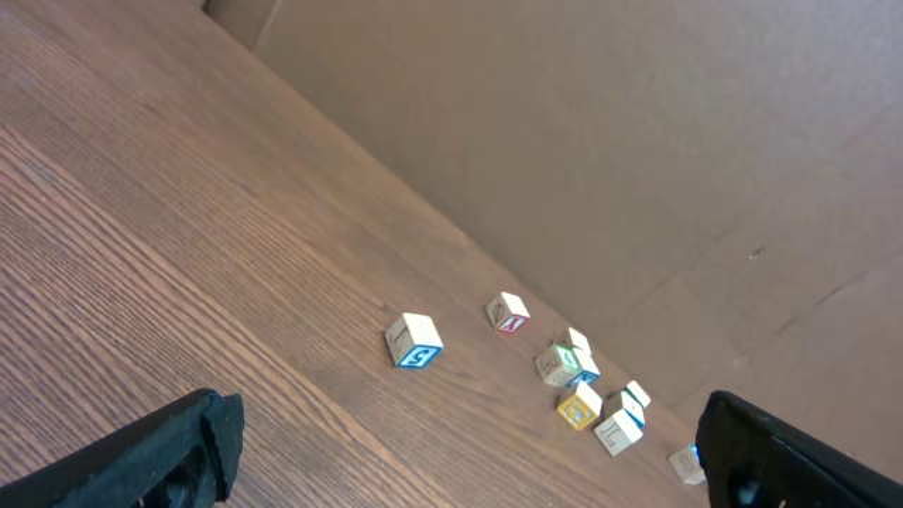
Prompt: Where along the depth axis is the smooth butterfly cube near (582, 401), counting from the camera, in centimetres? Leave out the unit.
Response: 44.4

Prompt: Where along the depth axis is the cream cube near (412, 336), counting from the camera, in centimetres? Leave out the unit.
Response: 34.6

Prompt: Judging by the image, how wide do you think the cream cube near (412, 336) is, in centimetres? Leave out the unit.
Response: 4.1

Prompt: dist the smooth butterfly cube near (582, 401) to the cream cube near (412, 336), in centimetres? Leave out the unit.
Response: 20.1

